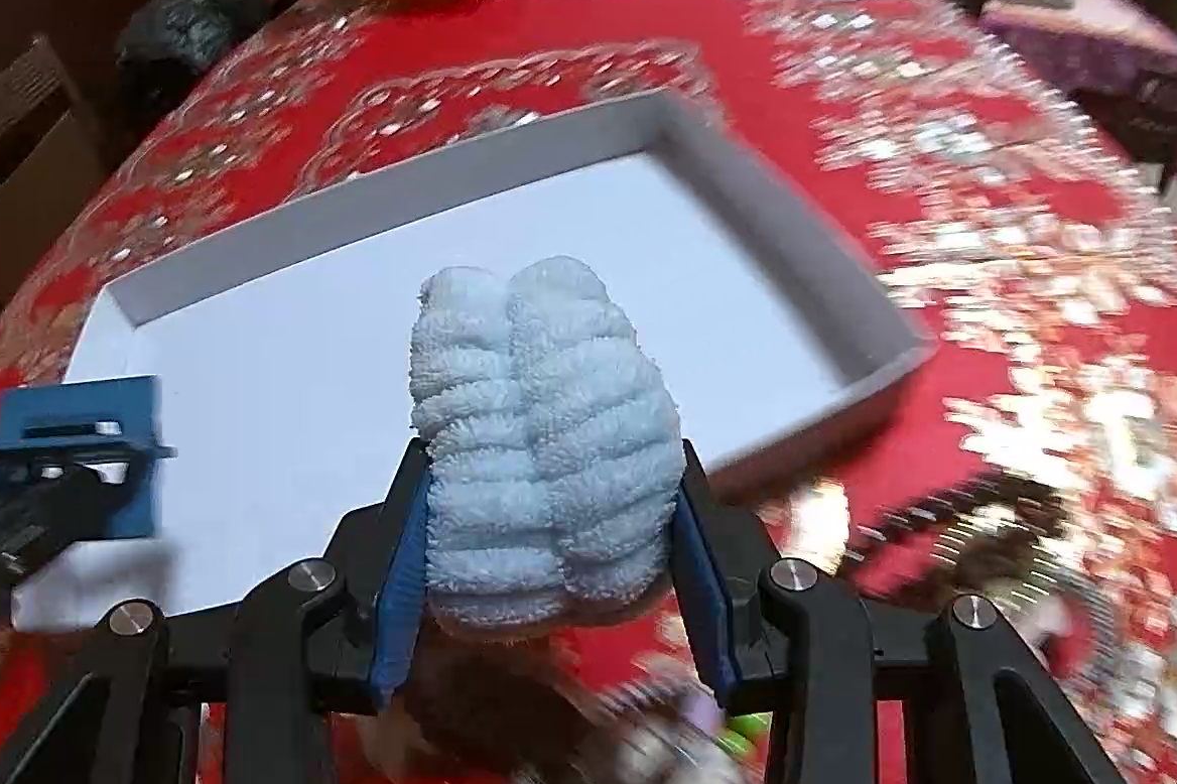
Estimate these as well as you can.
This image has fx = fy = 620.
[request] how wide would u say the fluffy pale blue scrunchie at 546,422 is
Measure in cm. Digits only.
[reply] 4.6
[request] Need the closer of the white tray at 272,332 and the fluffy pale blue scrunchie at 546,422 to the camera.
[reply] fluffy pale blue scrunchie
